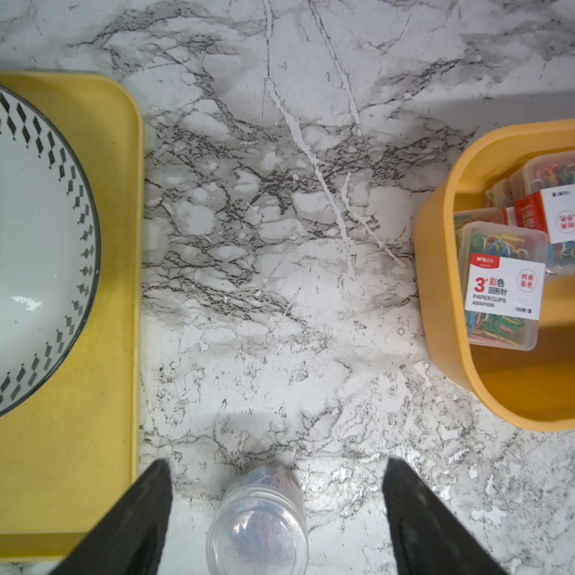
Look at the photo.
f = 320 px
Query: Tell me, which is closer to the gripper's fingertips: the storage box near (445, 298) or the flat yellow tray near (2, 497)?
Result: the storage box
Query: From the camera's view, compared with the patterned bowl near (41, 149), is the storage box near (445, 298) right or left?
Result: right
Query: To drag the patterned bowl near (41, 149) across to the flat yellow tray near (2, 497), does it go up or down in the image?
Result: down
